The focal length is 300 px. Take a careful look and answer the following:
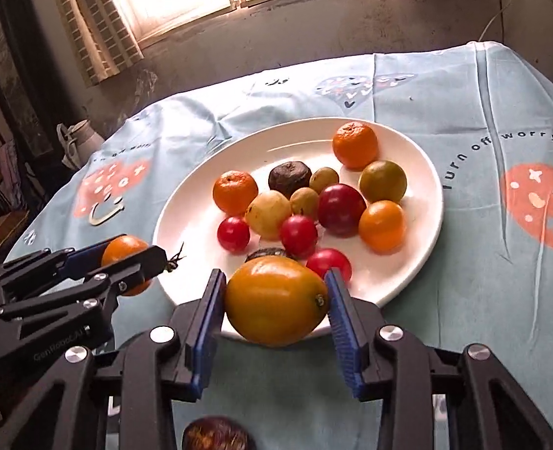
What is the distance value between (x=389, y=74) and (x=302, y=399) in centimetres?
45.1

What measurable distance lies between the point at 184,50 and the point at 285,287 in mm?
1199

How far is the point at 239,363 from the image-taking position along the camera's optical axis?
0.19 m

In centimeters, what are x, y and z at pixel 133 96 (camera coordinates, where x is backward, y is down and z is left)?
(-113.5, -55.2, 63.6)

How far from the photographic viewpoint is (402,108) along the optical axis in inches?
12.62

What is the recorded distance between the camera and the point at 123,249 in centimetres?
17.3

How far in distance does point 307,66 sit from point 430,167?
0.42 metres

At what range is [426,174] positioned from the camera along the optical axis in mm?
223

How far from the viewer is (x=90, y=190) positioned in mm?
430

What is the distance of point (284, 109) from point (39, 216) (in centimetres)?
49.2

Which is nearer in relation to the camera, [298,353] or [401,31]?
[298,353]

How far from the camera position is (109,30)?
870 millimetres

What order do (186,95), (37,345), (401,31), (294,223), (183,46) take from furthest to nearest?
(183,46) → (401,31) → (186,95) → (294,223) → (37,345)

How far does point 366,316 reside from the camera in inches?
3.52

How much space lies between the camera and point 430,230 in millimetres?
184

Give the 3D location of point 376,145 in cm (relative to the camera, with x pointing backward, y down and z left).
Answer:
(-27.4, -7.5, -9.7)

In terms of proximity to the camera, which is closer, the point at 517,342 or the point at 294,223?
the point at 517,342

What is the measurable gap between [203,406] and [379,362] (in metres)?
0.16

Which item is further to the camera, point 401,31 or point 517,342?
point 401,31

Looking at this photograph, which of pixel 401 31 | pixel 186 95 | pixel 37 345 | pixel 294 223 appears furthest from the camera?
pixel 401 31

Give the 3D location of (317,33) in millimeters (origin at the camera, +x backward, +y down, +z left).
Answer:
(-870, -646, -142)

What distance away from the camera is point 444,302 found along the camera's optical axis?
0.17 m

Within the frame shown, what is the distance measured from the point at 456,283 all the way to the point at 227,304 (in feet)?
0.50
